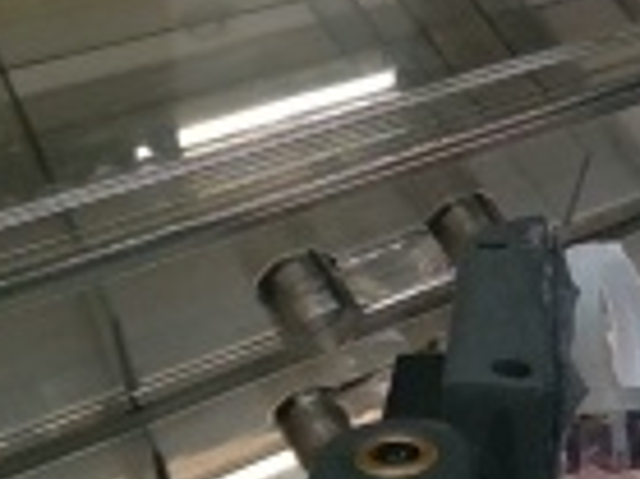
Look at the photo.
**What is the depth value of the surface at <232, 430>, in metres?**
0.161 metres

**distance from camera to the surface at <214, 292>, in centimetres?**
13.3 centimetres

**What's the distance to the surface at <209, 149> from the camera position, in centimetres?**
12.9 centimetres

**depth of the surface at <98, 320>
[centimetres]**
12.8 centimetres

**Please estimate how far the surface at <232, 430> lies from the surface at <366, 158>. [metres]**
0.054 metres

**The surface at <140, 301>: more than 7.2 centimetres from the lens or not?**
yes

